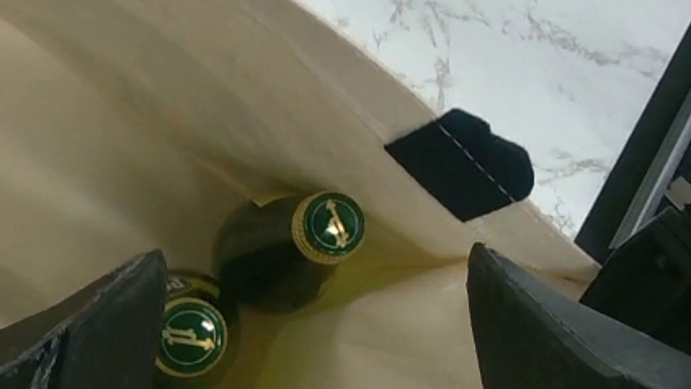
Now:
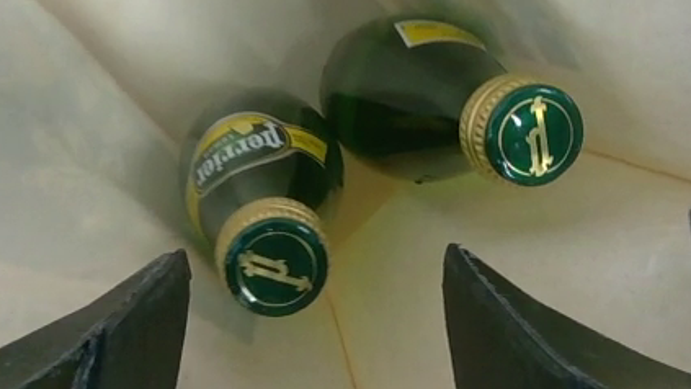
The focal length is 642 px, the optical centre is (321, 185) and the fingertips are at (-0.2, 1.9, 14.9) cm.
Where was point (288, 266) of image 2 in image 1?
[196, 333]
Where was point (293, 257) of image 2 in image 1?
[198, 326]
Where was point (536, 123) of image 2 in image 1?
[332, 214]
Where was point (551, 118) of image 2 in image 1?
[340, 210]
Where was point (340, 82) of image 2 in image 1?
[224, 250]
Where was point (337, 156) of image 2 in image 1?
[231, 302]
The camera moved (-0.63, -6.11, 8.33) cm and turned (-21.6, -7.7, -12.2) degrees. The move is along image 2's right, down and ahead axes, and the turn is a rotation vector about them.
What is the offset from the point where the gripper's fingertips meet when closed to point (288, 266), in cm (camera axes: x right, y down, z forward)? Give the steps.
In image 1: (196, 333)
Lens distortion: small
Corrected for the turn = (196, 333) rotated by (21.6, 7.7, 12.2) degrees = (283, 69)
Disparity in y = 69 − 266 = -197 px
Pixels from centre = 69 − 185 = -116 px
Depth = (focal length × move down − pixels from centre × move ahead) ÷ disparity = (642 × (-6.11) − (-116) × 8.33) ÷ (-197) = (-3922.62 − (-966.28)) ÷ (-197) = -2956.34 ÷ (-197) = 15.0 cm
Right of the camera = (x − centre x) × depth ÷ focal length = (288 − 321) × 15.0 ÷ 642 = -0.8 cm
Down from the camera = (y − centre y) × depth ÷ focal length = (266 − 185) × 15.0 ÷ 642 = 1.9 cm
Offset = (right, down, depth) − fingertips = (-0.8, 1.9, 15.0) − (-0.2, 1.9, 14.9) = (-0.6, 0.0, 0.1) cm
Would closing now pinch that exact spot? yes
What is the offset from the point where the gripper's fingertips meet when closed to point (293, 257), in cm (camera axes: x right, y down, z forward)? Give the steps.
In image 1: (198, 326)
Lens distortion: small
Corrected for the turn = (198, 326) rotated by (21.6, 7.7, 12.2) degrees = (286, 63)
Disparity in y = 63 − 257 = -194 px
Pixels from centre = 63 − 185 = -122 px
Depth = (focal length × move down − pixels from centre × move ahead) ÷ disparity = (642 × (-6.11) − (-122) × 8.33) ÷ (-194) = (-3922.62 − (-1016.26)) ÷ (-194) = -2906.36 ÷ (-194) = 15.0 cm
Right of the camera = (x − centre x) × depth ÷ focal length = (293 − 321) × 15.0 ÷ 642 = -0.7 cm
Down from the camera = (y − centre y) × depth ÷ focal length = (257 − 185) × 15.0 ÷ 642 = 1.7 cm
Offset = (right, down, depth) − fingertips = (-0.7, 1.7, 15.0) − (-0.2, 1.9, 14.9) = (-0.5, -0.2, 0.1) cm
Would closing now pinch that exact spot? yes
